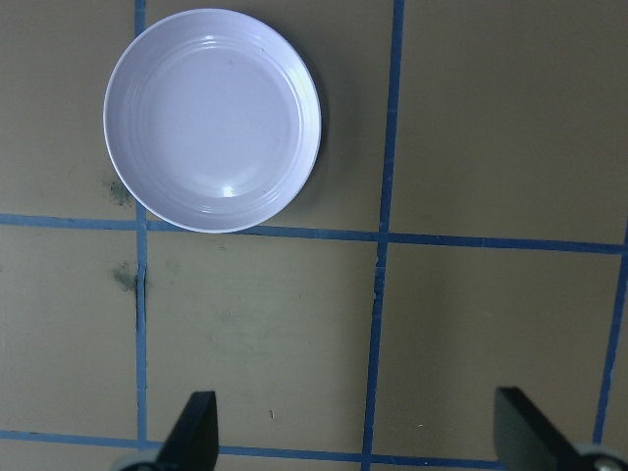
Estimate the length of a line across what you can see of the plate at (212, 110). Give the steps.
Actual size ≈ 19.7 cm
Edges: (103, 120), (320, 120)
Apparent size = 320 - 103 = 217 px
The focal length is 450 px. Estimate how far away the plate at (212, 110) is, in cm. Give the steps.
Distance = focal length × actual size / apparent size = 450 × 19.7 / 217 = 40.9 cm
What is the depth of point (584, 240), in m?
0.44
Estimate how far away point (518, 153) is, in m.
0.43
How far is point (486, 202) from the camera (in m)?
0.44
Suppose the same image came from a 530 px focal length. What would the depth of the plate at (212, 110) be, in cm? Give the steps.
Distance = focal length × actual size / apparent size = 530 × 19.7 / 217 = 48.1 cm
